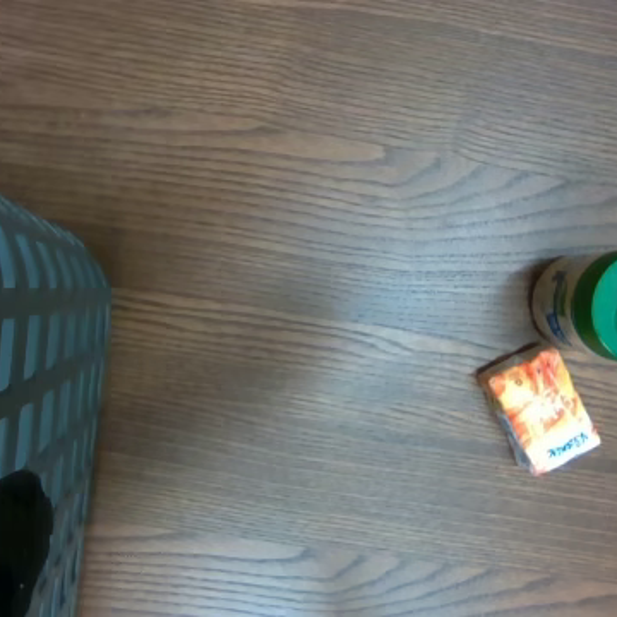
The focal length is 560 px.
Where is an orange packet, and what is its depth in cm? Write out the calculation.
Pixel: (533, 400)
Endpoints: (513, 355), (565, 463)
Size in the image = √((565 − 513)² + (463 − 355)²) = 120 px
Physical size ≈ 8.0 cm
Depth = focal length × physical size / size in the image = 560 × 8.0 / 120 = 37.3 cm
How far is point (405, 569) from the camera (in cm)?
39.8
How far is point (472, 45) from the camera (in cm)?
38.0
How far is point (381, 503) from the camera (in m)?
0.394
